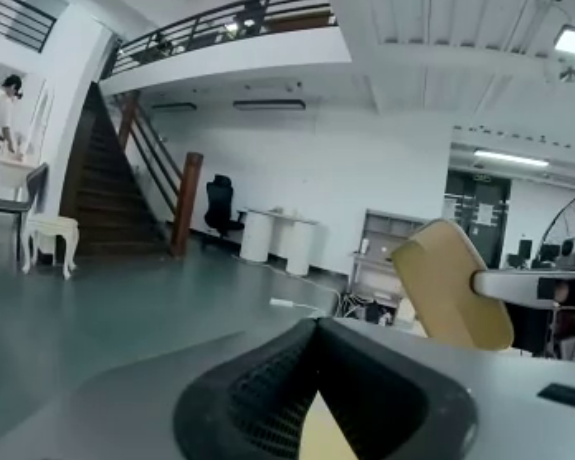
Q: Is pixel [306, 260] in front of pixel [293, 53], as seen from the camera?
A: nope
Q: What's the depth of pixel [385, 103] in this frame, in meters? Leave out the unit.
A: 3.03
Q: Can you tell how far pixel [309, 93] is from the camera, in meters? Leave out the unit.
A: 3.40
Q: Camera distance of pixel [139, 210], in meters? Leave out the unit.
A: 3.02
Q: I'd like to know the distance between pixel [139, 210] and pixel [293, 53]. (in meters) Leave out the unit.
A: 2.68
